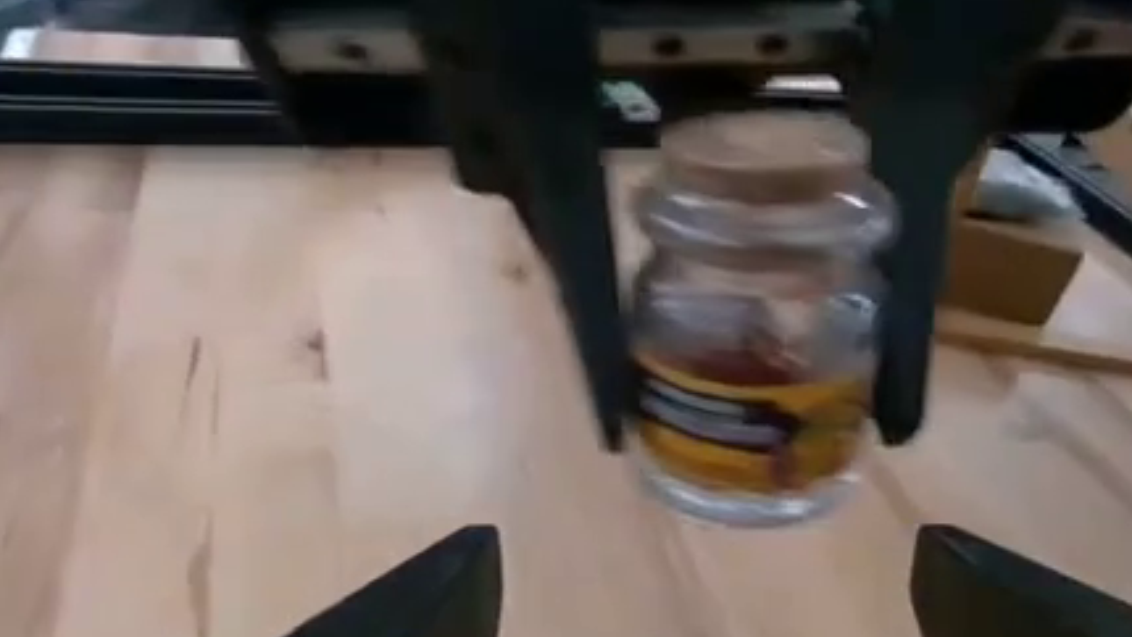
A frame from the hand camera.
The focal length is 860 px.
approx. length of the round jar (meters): 0.07
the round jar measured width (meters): 0.04
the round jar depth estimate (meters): 0.13
